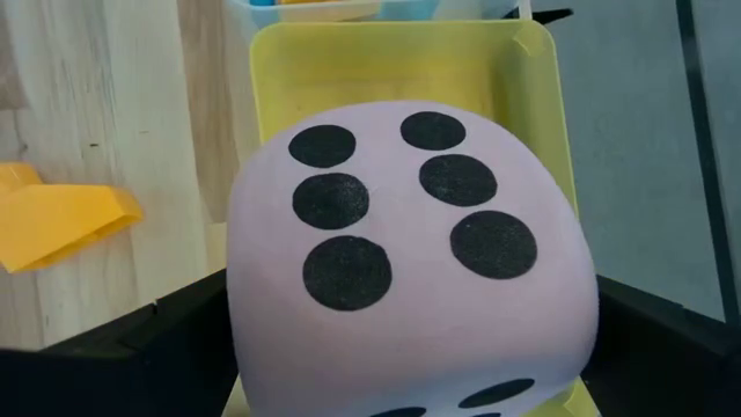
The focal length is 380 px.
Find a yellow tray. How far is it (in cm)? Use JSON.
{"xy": [346, 70], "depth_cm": 26.2}
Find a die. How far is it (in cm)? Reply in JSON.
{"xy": [404, 278], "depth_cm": 7.0}
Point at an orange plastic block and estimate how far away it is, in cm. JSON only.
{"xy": [58, 220], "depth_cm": 20.4}
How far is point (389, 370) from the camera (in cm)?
6.4
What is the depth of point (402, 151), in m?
0.093
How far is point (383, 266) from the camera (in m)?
0.072
